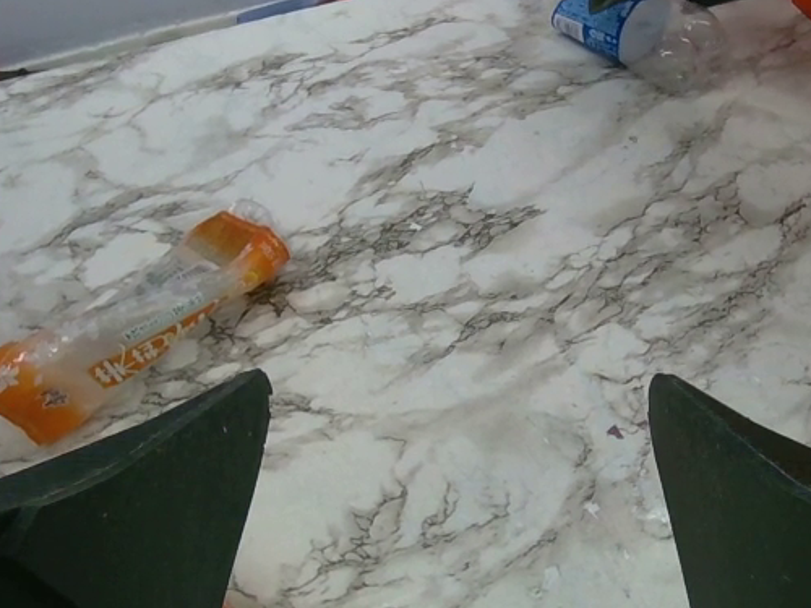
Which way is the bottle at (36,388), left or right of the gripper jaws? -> Left
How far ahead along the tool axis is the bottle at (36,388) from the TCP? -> 9.3 cm
